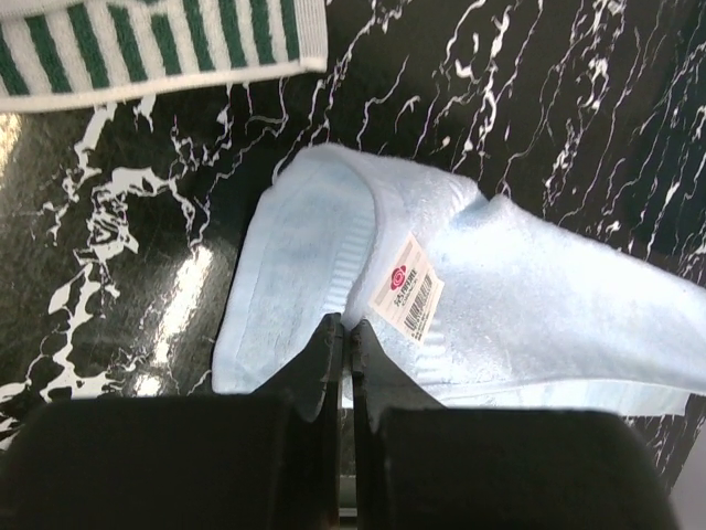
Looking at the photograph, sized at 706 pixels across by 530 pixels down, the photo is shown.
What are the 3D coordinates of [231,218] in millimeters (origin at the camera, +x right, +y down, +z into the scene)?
(-69, -28, 240)

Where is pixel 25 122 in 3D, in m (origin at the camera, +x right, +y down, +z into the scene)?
(-0.144, -0.064, 0.186)

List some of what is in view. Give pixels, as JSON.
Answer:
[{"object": "cloth", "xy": [530, 310]}, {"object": "white label", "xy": [408, 289]}]

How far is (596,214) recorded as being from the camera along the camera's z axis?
40.4 centimetres

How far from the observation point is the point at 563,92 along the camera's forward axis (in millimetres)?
343

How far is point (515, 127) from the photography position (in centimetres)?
32.7

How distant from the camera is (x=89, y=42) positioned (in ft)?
0.611

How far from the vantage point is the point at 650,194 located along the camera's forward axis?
0.441m

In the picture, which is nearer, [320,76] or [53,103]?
[53,103]

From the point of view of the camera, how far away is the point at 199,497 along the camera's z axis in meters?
0.037

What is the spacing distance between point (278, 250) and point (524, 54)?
0.763 feet

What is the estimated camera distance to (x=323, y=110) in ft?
0.821

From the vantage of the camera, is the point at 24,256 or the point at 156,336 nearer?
the point at 24,256

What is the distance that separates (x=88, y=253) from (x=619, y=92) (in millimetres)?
429

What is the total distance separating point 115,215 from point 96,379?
0.088 m

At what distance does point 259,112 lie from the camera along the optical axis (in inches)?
9.17

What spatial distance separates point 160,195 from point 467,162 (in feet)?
0.681

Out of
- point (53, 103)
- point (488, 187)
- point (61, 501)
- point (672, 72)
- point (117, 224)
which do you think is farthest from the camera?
point (672, 72)
